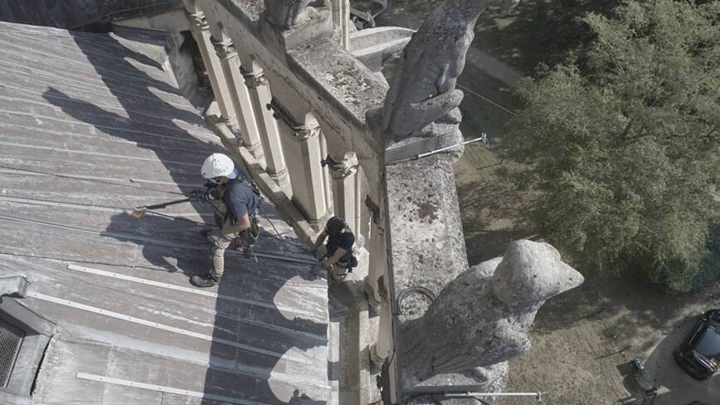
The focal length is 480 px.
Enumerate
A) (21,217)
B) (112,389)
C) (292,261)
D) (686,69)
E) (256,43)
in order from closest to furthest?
(112,389), (21,217), (292,261), (256,43), (686,69)

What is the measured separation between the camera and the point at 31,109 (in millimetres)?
8500

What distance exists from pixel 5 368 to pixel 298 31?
6.65m

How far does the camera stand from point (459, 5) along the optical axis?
5.23 meters

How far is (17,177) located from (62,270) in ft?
6.43

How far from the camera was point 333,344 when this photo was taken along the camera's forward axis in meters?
11.4

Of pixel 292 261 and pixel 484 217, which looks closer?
pixel 292 261

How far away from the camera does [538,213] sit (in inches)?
685

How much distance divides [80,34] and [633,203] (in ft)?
52.8

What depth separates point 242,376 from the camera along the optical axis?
6.50 metres

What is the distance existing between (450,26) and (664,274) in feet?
52.3

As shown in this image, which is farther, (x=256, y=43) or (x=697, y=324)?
(x=697, y=324)

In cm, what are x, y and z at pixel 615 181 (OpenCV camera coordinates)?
(790, -66, 1500)

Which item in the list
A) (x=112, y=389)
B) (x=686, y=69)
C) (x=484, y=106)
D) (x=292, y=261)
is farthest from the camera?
(x=484, y=106)

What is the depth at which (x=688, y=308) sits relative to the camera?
17562 millimetres

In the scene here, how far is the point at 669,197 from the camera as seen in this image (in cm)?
1484

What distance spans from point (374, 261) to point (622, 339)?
36.9ft

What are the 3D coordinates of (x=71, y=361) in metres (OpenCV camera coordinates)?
(-3.26, 1.80, 5.48)

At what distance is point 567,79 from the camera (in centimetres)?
1723

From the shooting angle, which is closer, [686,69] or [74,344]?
[74,344]

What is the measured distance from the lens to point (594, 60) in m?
17.1

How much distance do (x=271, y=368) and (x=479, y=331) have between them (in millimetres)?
3380

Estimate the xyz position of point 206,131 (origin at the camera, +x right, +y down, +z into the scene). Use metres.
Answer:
(-3.40, -1.57, 10.74)
